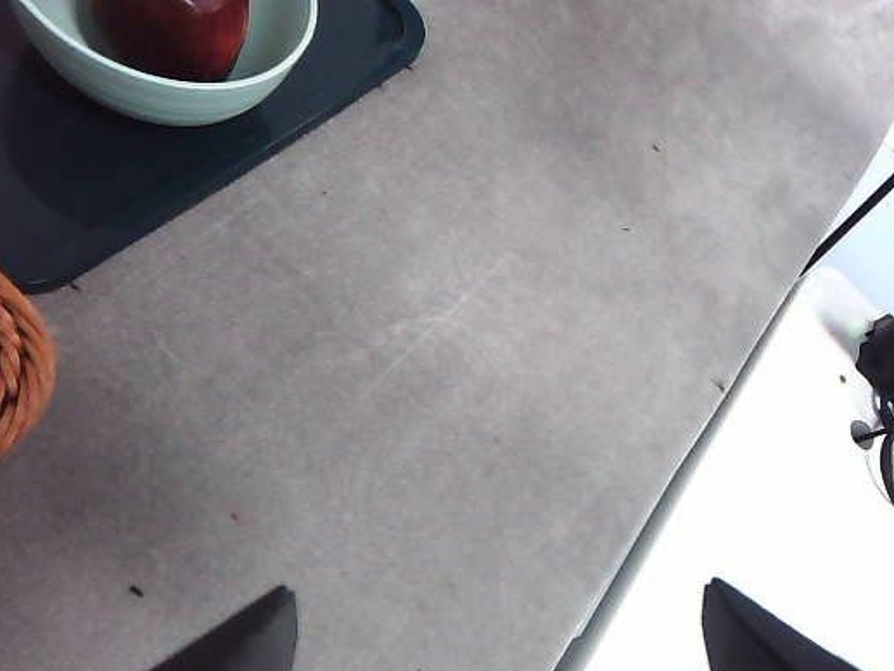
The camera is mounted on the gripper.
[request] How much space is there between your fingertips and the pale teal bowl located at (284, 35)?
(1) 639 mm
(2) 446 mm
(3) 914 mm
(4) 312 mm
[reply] (4)
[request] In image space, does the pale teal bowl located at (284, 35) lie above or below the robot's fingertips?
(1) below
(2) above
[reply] (2)
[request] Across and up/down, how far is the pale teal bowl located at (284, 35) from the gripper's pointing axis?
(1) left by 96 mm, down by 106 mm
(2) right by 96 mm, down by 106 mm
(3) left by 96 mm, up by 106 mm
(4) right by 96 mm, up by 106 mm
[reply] (3)
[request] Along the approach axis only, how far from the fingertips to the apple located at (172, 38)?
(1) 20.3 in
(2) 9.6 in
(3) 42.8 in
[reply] (2)
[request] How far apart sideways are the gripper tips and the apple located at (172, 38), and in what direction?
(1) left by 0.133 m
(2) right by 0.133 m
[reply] (1)
